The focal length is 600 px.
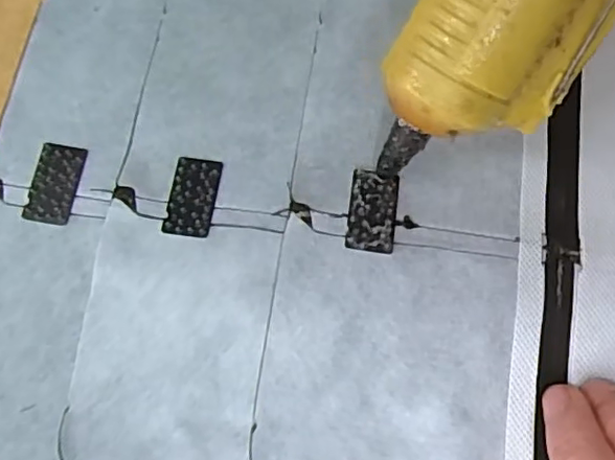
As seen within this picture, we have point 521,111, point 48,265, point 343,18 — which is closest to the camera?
point 521,111

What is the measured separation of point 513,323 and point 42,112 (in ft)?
0.595

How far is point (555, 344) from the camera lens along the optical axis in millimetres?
199

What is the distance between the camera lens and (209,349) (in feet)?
0.641

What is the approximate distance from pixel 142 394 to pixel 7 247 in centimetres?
7.0

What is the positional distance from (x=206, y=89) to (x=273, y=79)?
0.082 feet

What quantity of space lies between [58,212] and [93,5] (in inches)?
3.31

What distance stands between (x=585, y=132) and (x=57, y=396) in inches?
7.97

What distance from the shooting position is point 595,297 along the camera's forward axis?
20.0cm

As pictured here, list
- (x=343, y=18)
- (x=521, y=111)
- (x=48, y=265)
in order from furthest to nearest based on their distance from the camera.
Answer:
(x=343, y=18) > (x=48, y=265) > (x=521, y=111)

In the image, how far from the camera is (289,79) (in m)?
0.222

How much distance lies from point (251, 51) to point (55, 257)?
102mm

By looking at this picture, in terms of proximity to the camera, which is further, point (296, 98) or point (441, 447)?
point (296, 98)

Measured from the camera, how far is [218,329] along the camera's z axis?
0.197m

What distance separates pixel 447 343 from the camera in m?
0.197

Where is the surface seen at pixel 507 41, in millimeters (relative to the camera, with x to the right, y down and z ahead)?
(54, -51, 162)

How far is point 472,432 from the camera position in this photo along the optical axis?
7.48 inches

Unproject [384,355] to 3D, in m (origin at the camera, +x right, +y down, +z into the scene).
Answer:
(0.025, 0.041, 0.196)

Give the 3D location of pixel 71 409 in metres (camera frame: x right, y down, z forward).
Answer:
(-0.076, 0.058, 0.194)

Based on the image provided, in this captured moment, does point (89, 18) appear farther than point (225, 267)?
Yes

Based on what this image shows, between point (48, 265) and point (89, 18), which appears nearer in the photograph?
point (48, 265)

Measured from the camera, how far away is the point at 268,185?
0.210 meters

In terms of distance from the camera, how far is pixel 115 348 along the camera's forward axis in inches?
7.78
